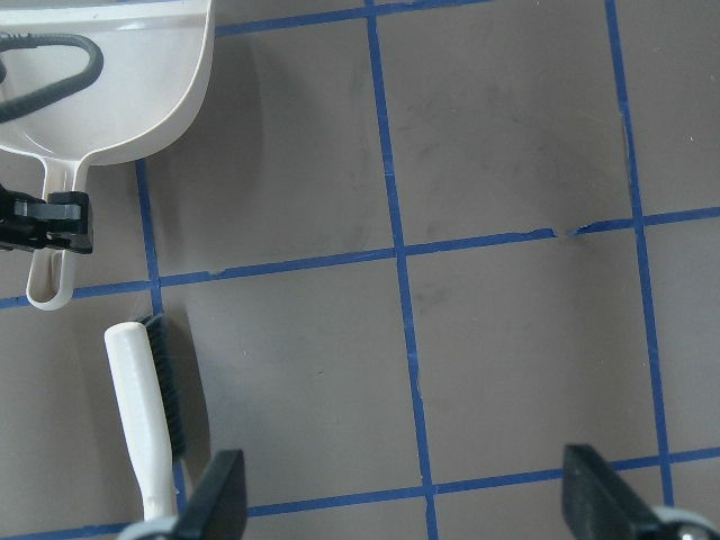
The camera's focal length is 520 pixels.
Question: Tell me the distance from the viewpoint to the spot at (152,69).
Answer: 51.0 centimeters.

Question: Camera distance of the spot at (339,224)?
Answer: 51.5 centimeters.

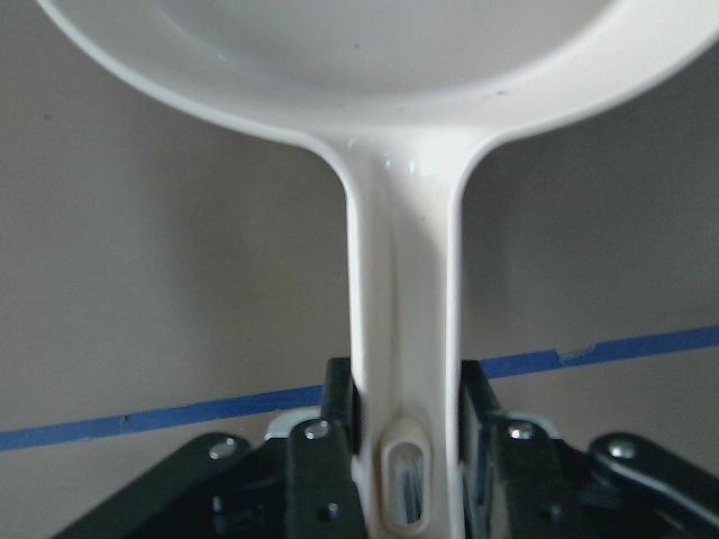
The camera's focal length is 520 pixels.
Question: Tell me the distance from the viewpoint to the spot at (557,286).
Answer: 21.0 centimeters.

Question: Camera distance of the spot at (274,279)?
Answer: 20.8 centimeters.

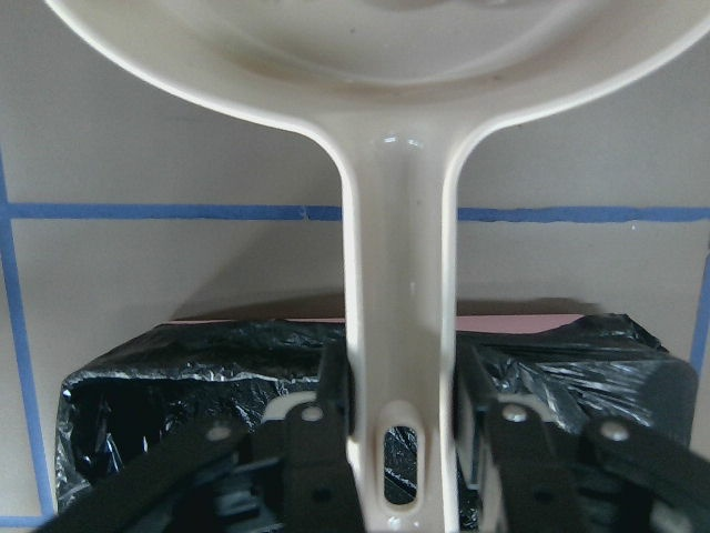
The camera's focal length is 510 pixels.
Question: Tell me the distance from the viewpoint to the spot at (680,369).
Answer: 29.1 centimeters.

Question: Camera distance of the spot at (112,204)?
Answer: 33.4 centimeters.

